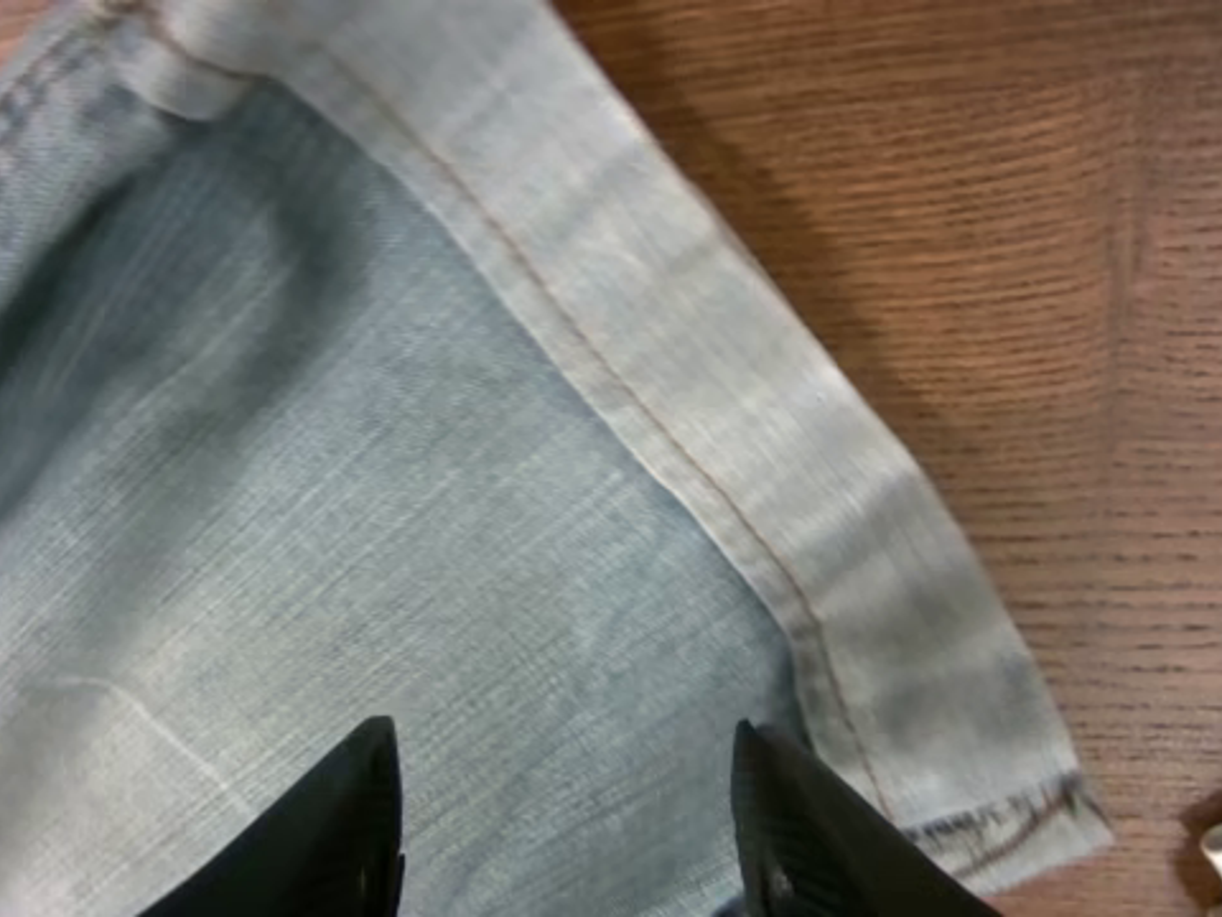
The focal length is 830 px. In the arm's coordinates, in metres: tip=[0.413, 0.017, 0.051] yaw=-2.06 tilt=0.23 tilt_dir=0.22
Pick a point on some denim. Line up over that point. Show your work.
Denim: pixel (324, 419)
Going straight down, the gripper lands at: (636, 567)
Error right in the picture ≈ -0.060 m
Error up in the picture ≈ 0.025 m
Picture right, in the arm's axes = (cos(yaw), sin(yaw)) = (cos(-2.06), sin(-2.06)) = (-0.470, -0.883)
Picture up, in the arm's axes = (-sin(yaw), cos(yaw)) = (0.883, -0.470)
Move = error right × picture right + error up × picture up = -0.060 × (-0.470, -0.883) + 0.025 × (0.883, -0.470) = (0.050, 0.041) m
Target = tip + move = (0.413, 0.017) + (0.050, 0.041) = (0.463, 0.058) m
Length of the move = √(0.050² + 0.041²) = 0.065 m
Lined up already (within 0.02 m)? 0.065 ≥ 0.02, so no
